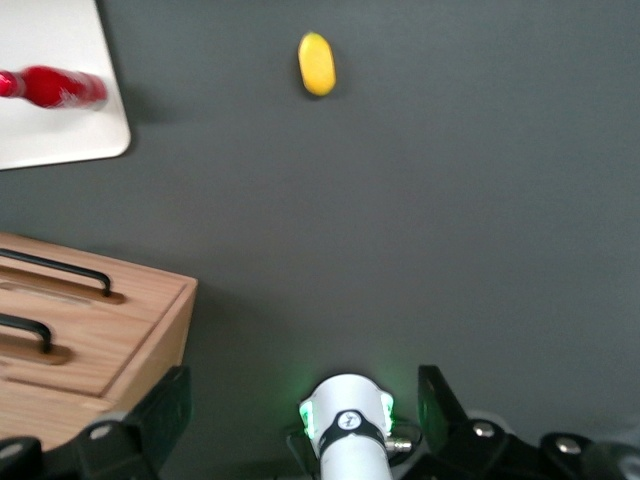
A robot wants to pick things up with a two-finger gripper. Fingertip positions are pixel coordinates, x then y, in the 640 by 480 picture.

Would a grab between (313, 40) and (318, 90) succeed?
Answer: No

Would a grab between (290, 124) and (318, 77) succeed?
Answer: No

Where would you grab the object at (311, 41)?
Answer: [[293, 68], [339, 64]]

